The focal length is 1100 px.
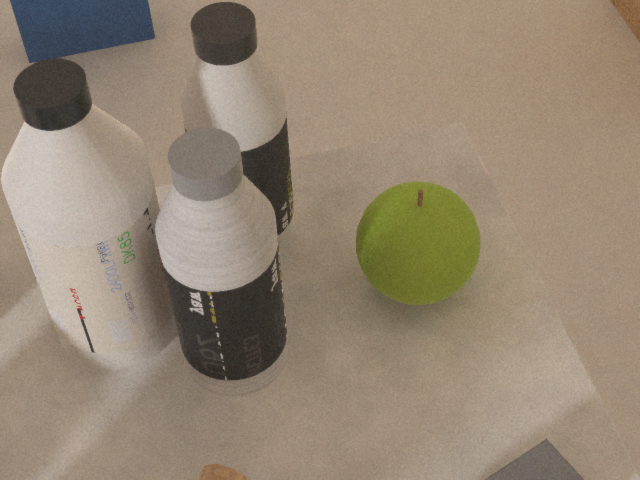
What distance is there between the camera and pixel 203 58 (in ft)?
1.665

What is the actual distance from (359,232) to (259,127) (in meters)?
0.077

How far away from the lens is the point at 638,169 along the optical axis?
67.56 inches

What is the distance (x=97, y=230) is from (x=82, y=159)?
0.110 feet

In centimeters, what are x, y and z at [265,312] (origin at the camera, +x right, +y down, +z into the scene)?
(-2.5, 3.3, 50.8)

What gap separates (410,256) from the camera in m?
0.539

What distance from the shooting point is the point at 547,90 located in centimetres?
183.7

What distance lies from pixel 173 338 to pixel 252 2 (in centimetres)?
151.9

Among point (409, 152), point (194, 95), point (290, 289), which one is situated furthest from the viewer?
point (409, 152)

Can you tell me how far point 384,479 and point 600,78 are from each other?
57.36 inches

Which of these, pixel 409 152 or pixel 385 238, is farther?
pixel 409 152

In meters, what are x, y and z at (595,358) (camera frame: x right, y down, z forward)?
(0.374, 0.161, 1.497)

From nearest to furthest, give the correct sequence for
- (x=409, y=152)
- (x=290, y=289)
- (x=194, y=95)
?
(x=194, y=95)
(x=290, y=289)
(x=409, y=152)

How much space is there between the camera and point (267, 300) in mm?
503

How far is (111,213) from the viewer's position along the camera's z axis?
477 millimetres

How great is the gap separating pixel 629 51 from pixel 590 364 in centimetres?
65.6

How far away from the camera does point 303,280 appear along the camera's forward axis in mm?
593

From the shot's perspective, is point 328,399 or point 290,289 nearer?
point 328,399

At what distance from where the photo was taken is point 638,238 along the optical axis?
162.8cm

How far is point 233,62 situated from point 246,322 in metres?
0.119

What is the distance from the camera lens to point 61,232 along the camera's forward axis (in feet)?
1.566

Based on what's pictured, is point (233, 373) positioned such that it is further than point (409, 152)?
No

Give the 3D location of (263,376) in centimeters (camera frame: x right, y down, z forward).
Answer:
(-2.8, 6.7, 54.3)
